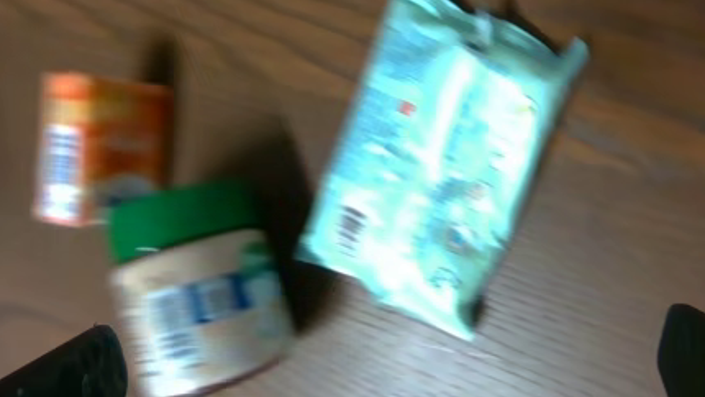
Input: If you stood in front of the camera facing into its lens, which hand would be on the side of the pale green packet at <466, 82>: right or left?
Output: Left.
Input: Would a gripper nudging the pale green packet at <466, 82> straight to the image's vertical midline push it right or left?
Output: Left.
